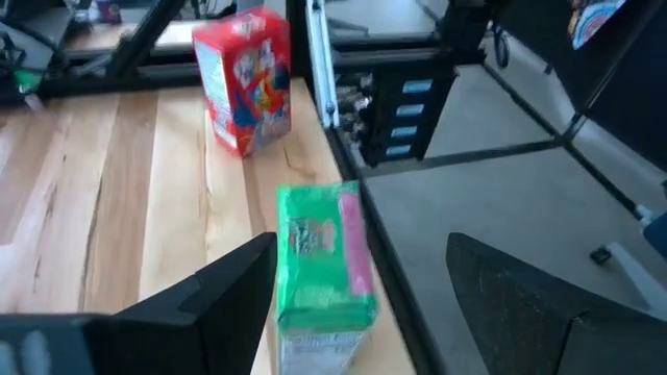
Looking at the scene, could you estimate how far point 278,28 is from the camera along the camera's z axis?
29.5cm

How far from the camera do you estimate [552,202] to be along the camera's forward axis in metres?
1.519

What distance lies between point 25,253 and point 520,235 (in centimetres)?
151.5

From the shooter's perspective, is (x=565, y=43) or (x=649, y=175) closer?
(x=649, y=175)

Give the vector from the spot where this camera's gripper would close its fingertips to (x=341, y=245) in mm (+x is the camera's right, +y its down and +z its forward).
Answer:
(-8, 5, 39)

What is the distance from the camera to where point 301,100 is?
16.95 inches

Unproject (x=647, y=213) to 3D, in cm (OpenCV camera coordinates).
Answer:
(139.2, 10.1, 148.8)

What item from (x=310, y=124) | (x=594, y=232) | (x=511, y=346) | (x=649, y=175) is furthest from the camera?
(x=649, y=175)

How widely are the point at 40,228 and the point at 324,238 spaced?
0.911ft

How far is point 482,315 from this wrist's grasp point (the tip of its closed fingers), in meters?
0.039

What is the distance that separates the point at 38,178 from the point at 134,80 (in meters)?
0.156

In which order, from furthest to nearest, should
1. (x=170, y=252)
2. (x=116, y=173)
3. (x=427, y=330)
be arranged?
(x=116, y=173)
(x=170, y=252)
(x=427, y=330)

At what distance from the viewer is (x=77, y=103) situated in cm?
39.0

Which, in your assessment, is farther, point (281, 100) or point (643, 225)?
point (643, 225)

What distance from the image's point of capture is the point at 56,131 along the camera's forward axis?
35.8cm

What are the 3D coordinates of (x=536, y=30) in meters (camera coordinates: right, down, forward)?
(1.280, -1.020, 2.130)

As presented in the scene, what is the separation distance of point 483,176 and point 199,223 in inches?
60.50

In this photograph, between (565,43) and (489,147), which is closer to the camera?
(489,147)

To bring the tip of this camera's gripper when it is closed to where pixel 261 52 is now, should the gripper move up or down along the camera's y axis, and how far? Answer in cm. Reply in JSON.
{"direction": "up", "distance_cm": 13.9}

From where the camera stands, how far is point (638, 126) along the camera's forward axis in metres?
1.637

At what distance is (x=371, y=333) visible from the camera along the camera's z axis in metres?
0.247

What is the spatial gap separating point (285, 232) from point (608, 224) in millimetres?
1788

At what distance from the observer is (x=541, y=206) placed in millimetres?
1500

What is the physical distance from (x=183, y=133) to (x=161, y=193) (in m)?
0.085

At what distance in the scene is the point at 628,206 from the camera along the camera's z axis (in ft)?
5.055

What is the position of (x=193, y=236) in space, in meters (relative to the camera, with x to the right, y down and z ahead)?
(-0.122, 0.040, 0.288)

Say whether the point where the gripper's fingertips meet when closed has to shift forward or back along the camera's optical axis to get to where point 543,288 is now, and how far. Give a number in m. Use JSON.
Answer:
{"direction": "back", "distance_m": 0.041}
